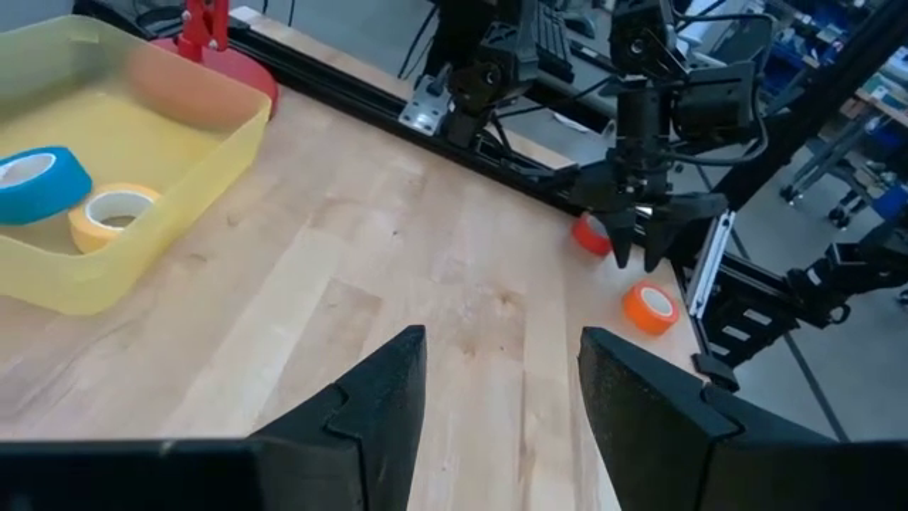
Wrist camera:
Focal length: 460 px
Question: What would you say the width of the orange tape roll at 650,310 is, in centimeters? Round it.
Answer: 6 centimeters

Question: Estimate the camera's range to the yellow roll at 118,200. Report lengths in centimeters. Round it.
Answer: 34 centimeters

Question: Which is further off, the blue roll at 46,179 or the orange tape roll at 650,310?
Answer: the orange tape roll

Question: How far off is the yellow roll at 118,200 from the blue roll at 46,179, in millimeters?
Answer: 44 millimeters

